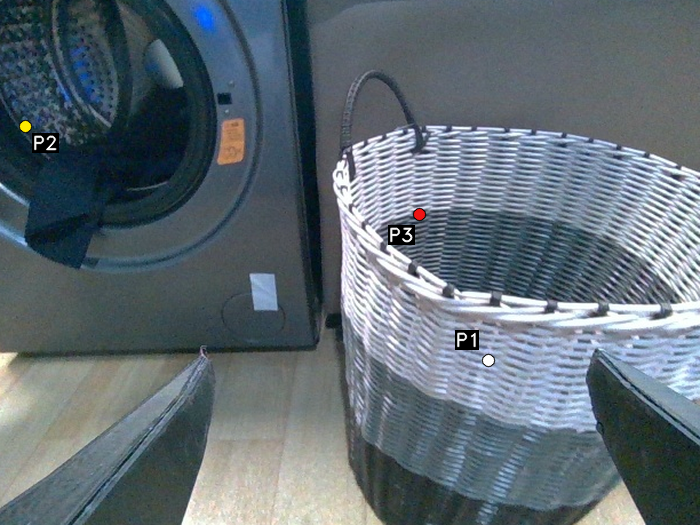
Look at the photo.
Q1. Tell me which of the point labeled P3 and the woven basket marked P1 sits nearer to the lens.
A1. woven basket marked P1

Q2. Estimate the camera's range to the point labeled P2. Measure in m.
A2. 0.705

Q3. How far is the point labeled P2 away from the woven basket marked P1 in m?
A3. 0.768

